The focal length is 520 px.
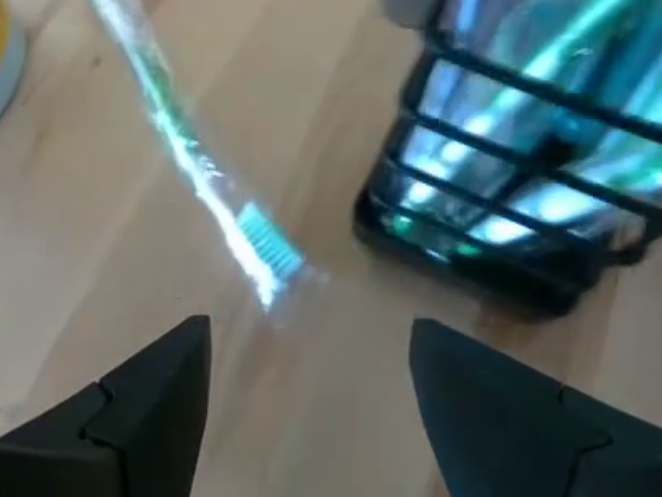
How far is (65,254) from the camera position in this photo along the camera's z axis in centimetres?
19.0

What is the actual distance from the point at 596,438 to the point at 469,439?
0.023m

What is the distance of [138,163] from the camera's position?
208 mm

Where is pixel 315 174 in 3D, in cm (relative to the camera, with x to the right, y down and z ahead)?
(-0.7, -3.0, 21.4)

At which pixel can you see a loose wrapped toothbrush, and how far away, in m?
(203,176), 0.208 m

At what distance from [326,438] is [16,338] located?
0.117m

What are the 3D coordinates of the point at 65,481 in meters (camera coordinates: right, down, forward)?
(-0.024, 0.021, 0.043)

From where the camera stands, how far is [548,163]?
0.443 ft

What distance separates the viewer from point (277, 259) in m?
0.196

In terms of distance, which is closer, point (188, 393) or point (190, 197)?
point (188, 393)

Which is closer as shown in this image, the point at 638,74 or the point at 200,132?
the point at 638,74

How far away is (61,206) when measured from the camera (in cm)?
19.8

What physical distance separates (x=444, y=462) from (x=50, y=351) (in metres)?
0.146

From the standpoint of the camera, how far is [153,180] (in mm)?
206

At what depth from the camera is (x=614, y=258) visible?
0.154 meters

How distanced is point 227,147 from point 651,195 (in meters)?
0.147

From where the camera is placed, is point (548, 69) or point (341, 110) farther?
point (341, 110)

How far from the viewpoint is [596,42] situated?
109mm
